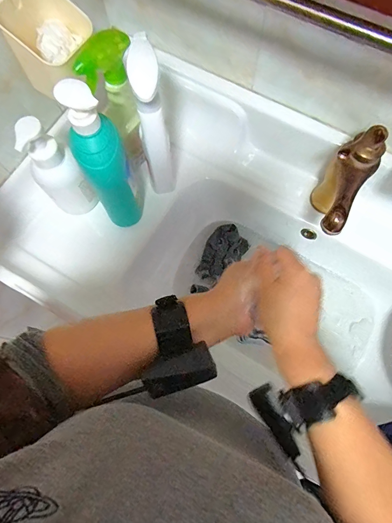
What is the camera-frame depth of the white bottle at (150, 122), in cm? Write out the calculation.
Edge pixels: (134, 34), (169, 193)
Real span across the view: about 24.6 cm
Apparent span = sqrt((169 - 134)^2 + (193 - 34)^2) = 163 px
Focal length: about 330 px
Depth = focal length * real span / apparent span = 330 * 24.6 / 163 = 49.8 cm
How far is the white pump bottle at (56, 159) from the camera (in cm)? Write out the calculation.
Edge pixels: (22, 117), (82, 214)
Real span across the view: about 17.8 cm
Apparent span = sqrt((82 - 22)^2 + (214 - 117)^2) = 114 px
Depth = focal length * real span / apparent span = 330 * 17.8 / 114 = 51.5 cm
